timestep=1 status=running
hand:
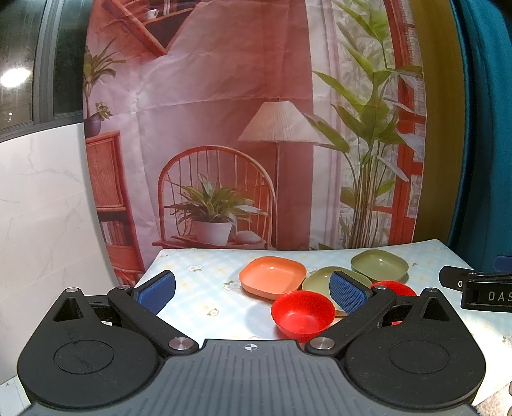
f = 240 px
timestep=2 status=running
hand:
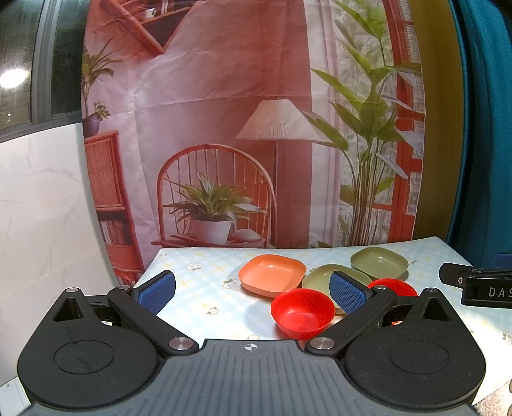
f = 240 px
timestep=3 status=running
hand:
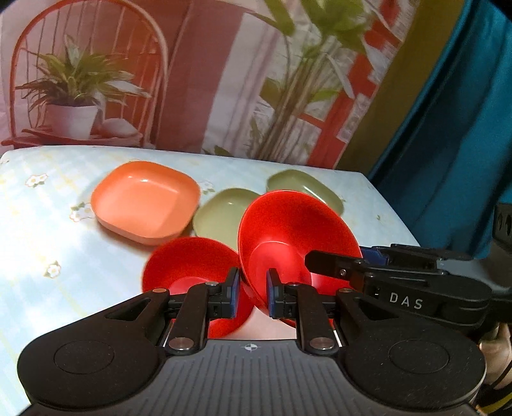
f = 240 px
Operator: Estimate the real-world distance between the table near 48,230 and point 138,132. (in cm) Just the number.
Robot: 32.7
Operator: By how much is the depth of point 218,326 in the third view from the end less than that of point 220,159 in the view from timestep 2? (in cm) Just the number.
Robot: 29.1
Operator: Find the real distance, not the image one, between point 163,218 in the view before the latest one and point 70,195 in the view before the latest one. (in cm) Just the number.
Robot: 49.9
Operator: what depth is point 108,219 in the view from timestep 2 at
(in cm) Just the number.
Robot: 85.9
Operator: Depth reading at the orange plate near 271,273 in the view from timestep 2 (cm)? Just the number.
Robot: 58.8
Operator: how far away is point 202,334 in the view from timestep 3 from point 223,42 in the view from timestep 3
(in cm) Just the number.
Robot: 49.7
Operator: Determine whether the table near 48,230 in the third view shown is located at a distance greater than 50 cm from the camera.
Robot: No.
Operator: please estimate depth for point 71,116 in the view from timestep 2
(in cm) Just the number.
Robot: 84.9
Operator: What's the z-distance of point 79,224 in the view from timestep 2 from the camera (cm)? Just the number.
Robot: 89.9
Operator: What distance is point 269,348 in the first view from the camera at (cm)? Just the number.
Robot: 5.9
